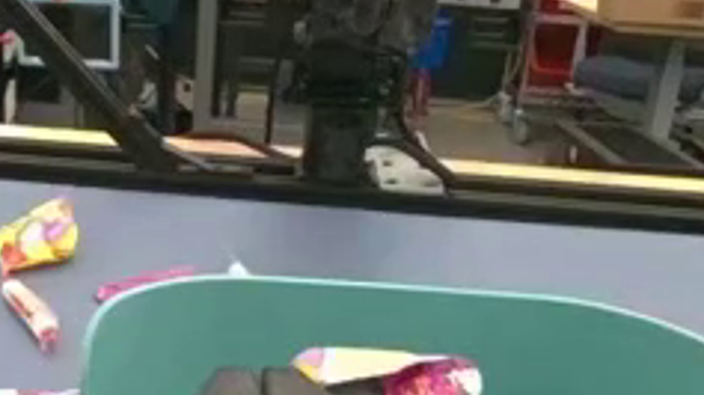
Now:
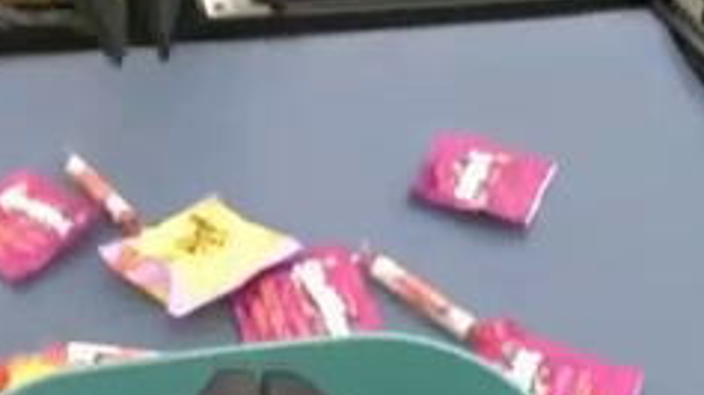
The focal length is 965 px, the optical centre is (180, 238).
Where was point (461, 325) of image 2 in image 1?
out of view
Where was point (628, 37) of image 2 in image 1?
out of view
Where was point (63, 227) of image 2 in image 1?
hidden
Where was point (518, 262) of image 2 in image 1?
out of view
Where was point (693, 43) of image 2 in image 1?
out of view
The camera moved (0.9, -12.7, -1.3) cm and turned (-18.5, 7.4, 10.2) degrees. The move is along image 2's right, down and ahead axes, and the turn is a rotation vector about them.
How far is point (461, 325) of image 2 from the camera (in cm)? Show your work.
Match in image 1: out of view, so can't triangulate
Estimated depth ≈ 47.1 cm
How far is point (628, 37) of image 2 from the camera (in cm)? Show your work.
Match in image 1: out of view, so can't triangulate
Estimated depth ≈ 68.9 cm
